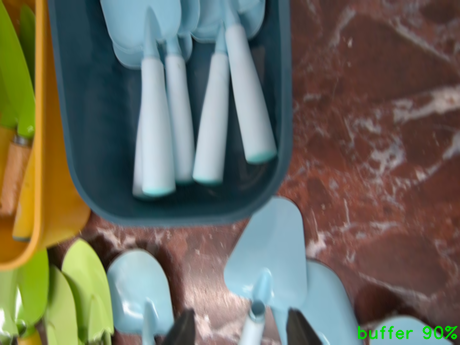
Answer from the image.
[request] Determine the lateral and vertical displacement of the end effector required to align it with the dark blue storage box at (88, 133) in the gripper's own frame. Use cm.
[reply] 12.5 to the left, 5.0 up
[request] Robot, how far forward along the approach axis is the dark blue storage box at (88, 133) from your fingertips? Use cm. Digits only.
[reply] 11.4
